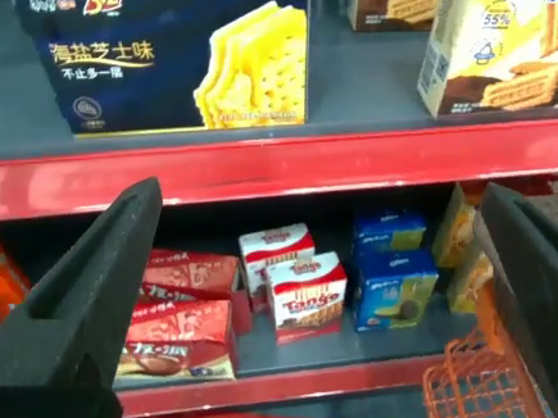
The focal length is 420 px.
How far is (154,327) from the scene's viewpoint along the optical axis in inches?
22.01

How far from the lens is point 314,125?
0.978ft

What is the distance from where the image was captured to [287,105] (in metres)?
0.286

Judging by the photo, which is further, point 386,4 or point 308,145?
point 386,4

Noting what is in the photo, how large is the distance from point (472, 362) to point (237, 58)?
1.509ft

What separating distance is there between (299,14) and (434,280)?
0.437m

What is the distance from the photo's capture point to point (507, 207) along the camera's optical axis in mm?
106

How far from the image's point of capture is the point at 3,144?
303 mm

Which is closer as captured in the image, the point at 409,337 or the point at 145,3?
the point at 145,3

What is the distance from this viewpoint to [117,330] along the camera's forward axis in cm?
9.2

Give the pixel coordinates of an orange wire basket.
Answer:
(476, 386)

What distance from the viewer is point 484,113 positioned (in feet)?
0.957

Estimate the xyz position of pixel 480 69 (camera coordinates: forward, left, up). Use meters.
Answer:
(0.266, -0.131, 0.090)

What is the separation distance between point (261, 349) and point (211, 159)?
43.0 cm

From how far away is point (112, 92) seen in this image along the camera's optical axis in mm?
273

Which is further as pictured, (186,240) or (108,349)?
(186,240)

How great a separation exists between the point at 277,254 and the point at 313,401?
9.75 inches

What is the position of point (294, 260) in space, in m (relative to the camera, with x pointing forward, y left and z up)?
(0.577, -0.021, -0.072)
